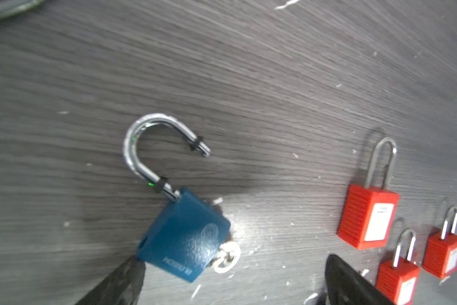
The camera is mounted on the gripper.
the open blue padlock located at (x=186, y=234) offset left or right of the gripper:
2 cm left
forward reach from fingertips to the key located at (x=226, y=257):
2 cm
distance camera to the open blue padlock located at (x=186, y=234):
9 cm
